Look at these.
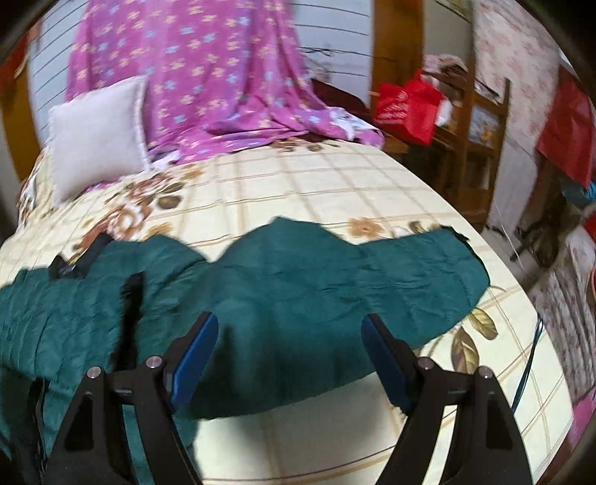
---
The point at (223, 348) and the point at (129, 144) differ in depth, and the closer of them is the point at (223, 348).
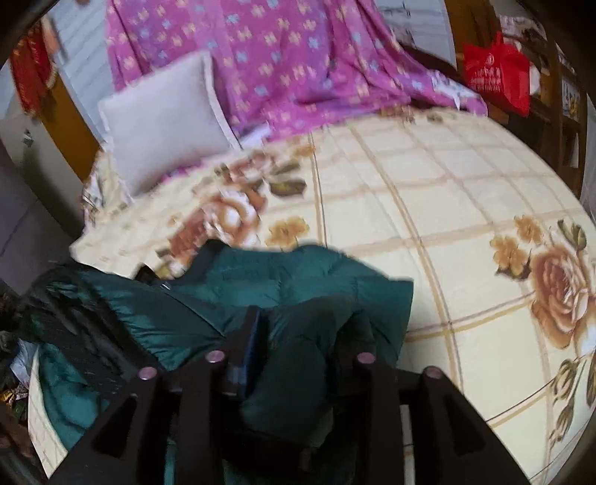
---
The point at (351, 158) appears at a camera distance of 34 centimetres.
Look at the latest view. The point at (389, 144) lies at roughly 34 centimetres from the camera.
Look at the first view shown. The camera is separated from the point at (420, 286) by 22 centimetres.
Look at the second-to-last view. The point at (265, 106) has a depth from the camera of 72 centimetres.
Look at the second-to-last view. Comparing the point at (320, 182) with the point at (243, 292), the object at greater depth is the point at (320, 182).
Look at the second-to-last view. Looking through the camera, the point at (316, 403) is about 16 centimetres away.
